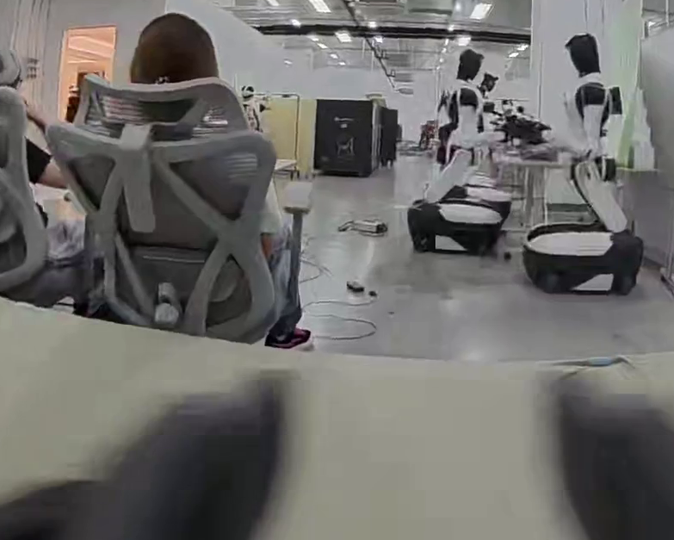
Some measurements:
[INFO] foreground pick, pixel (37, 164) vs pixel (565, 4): Pixel (37, 164).
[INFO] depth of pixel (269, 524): 0.54 meters.
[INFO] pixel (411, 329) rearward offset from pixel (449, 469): 1.63 meters.
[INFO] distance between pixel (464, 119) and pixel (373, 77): 4.66 meters.
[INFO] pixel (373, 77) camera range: 7.47 meters.
